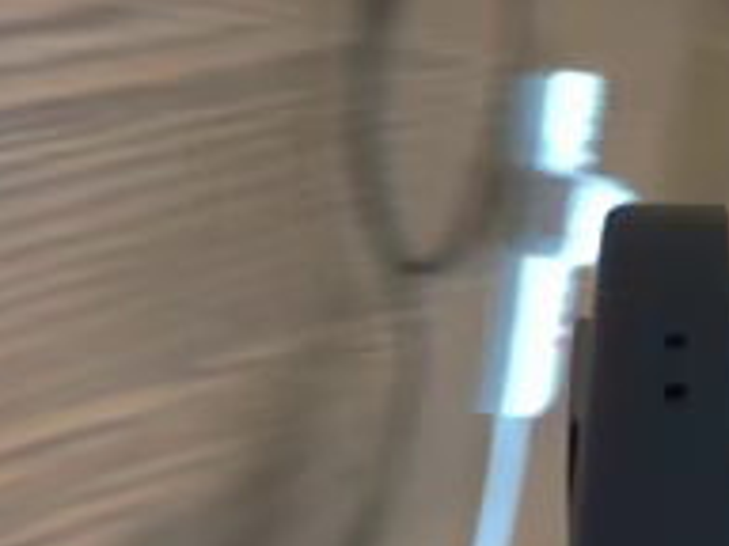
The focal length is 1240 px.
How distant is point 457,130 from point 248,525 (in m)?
0.23

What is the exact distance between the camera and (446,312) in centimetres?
66.3

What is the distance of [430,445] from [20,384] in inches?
13.19

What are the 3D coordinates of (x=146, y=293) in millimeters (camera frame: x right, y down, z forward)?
(-67, 7, 428)

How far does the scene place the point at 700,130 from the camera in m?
1.07

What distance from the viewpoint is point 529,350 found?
0.73 meters

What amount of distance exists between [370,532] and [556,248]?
187 millimetres

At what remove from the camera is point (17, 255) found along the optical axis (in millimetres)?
372

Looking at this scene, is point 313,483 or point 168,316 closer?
point 168,316

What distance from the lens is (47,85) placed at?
0.37 metres

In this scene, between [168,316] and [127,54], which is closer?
[127,54]

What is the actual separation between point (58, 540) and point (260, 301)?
0.397ft

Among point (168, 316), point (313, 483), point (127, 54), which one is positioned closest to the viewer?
point (127, 54)

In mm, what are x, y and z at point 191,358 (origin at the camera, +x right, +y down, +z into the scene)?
(-57, 30, 458)

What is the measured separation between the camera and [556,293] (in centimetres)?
73.9

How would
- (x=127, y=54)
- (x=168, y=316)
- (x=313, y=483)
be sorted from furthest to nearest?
1. (x=313, y=483)
2. (x=168, y=316)
3. (x=127, y=54)

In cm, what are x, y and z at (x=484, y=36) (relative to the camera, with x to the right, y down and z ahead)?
(6.2, -12.1, 63.7)

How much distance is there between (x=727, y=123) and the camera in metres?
1.06

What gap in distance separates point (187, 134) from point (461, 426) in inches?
13.51

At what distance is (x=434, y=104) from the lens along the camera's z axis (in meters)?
0.60

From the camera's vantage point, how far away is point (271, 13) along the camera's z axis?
45.9cm

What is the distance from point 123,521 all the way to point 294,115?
15.9 centimetres
